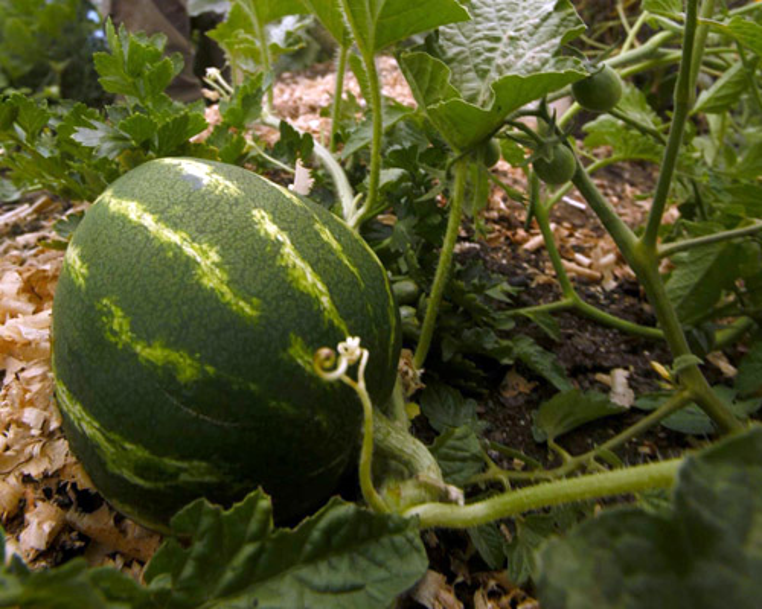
Q: What's the 3D distance the small green fruit at pixel 599,90 to the watermelon stem at pixel 442,262? Tell me briefly.
A: Somewhere around 6.2 in.
Q: Would you mind estimating how wide the watermelon at pixel 215,341 is? Tell me briefly.
A: Close to 7.9 in.
Q: which is deeper the plant stem at pixel 547,497 or the small green fruit at pixel 599,90
Tell me briefly.
A: The small green fruit is further away.
Q: Measure the watermelon stem at pixel 442,262 for me, longest side. Tell me briefly.
A: Best guess, 6.0 in.
Q: Which is further into the scene, the watermelon stem at pixel 442,262 or the watermelon at pixel 215,341? Tell me briefly.
A: The watermelon stem is farther.
Q: How broad is the plant stem at pixel 547,497? Tell me briefly.
A: It's about 0.5 in across.
Q: Grasp planning: width of the small green fruit at pixel 599,90? Tell me briefly.
A: The small green fruit at pixel 599,90: about 1.3 in.
